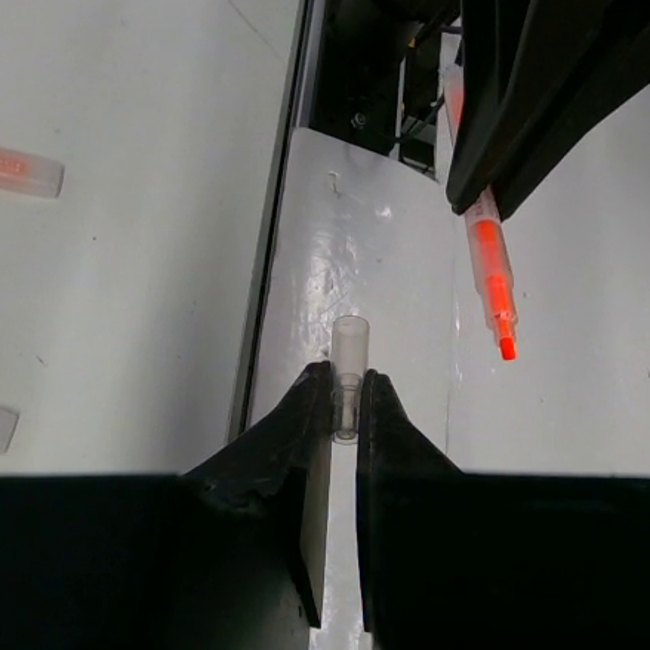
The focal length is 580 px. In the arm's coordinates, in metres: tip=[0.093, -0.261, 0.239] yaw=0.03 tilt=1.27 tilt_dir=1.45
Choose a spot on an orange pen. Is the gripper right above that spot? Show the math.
Orange pen: pixel (481, 219)
Spot straight below the gripper: (199, 467)
Offset right in the image ≈ 0.031 m
Offset up in the image ≈ 0.046 m
Image right, in the arm's axes = (cos(yaw), sin(yaw)) = (cos(0.03), sin(0.03)) = (1.000, 0.030)
Image up, in the arm's axes = (-sin(yaw), cos(yaw)) = (-0.030, 1.000)
Move = offset right * image right + offset up * image up = 0.031 * (1.000, 0.030) + 0.046 * (-0.030, 1.000) = (0.030, 0.047) m
New position = tip + move = (0.093, -0.261) + (0.030, 0.047) = (0.123, -0.214) m
Distance to move = sqrt(0.030^2 + 0.047^2) = 0.056 m
Lined up (within 0.02 m)? 0.056 >= 0.02, so no
